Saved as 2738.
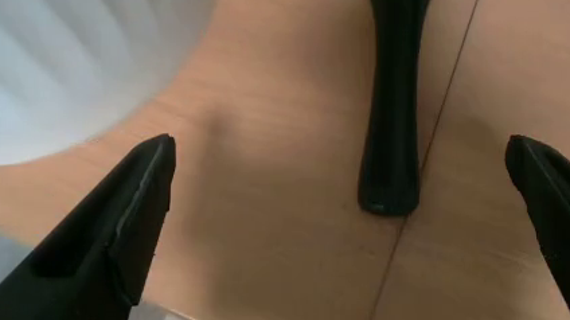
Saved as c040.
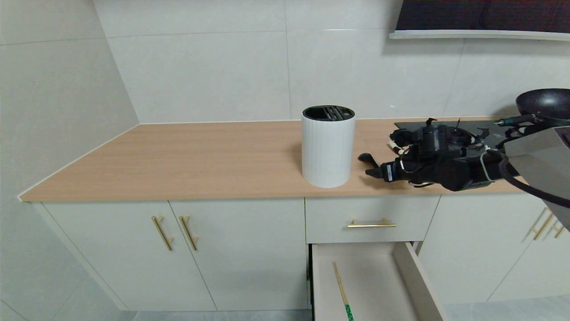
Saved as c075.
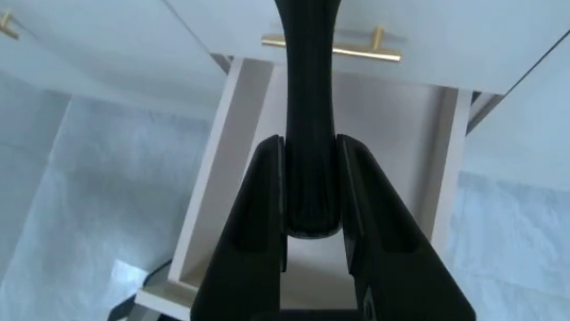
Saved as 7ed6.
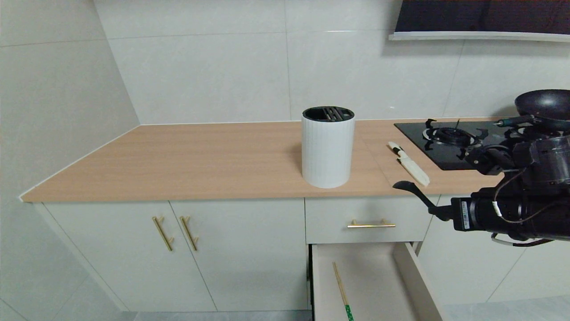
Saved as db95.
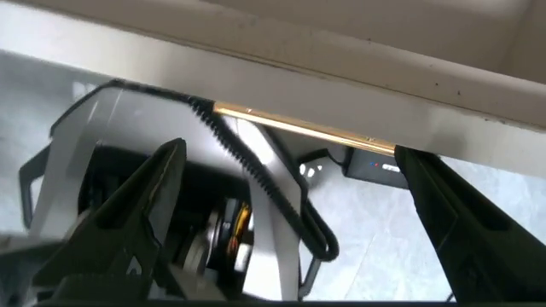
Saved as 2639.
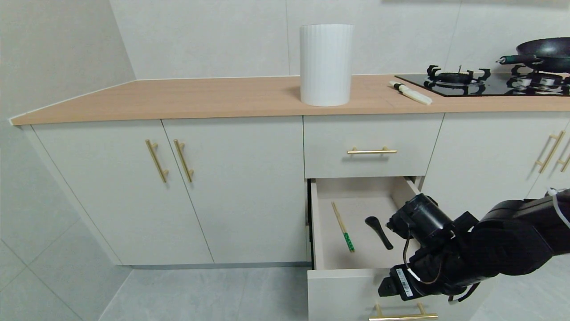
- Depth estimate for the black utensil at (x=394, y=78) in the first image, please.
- About 0.197 m
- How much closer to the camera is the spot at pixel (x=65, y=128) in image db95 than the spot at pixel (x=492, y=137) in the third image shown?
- 0.113 m
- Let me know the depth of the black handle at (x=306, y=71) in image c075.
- About 0.130 m
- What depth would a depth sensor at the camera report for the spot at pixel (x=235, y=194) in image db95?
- About 0.499 m
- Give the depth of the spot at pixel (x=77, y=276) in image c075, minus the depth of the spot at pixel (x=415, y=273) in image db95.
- 0.296 m
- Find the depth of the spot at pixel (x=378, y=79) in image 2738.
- About 0.200 m
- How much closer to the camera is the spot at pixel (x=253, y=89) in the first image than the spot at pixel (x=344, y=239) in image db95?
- 0.611 m
